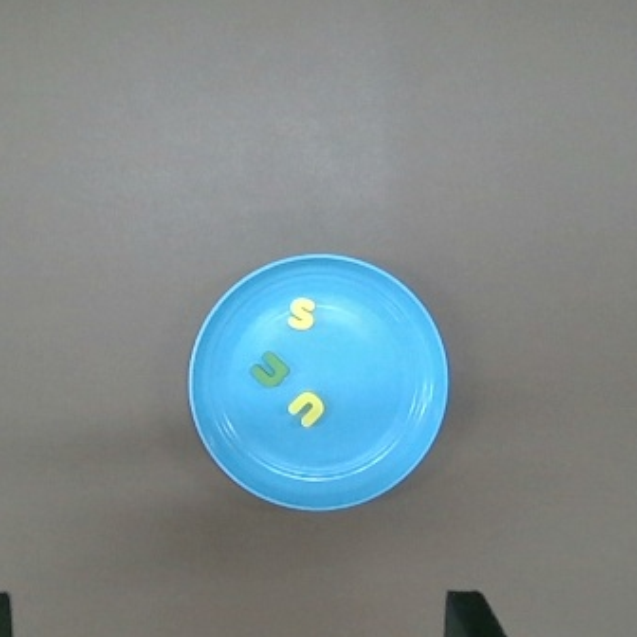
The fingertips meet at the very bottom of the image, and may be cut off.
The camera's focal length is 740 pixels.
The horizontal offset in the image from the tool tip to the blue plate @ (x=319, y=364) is 43 millimetres right.
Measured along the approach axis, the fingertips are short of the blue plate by 414 millimetres.
